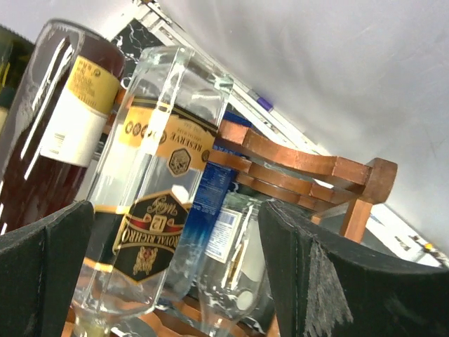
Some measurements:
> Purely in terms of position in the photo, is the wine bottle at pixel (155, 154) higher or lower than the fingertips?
The wine bottle at pixel (155, 154) is higher in the photo.
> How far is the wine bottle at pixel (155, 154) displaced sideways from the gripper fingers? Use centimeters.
Centering the tool tip on the wine bottle at pixel (155, 154) calls for a sideways translation of 1.5 centimeters to the left.
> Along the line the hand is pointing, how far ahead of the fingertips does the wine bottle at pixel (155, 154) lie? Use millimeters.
The gripper's remaining advance to be level with the wine bottle at pixel (155, 154) is 54 millimeters.
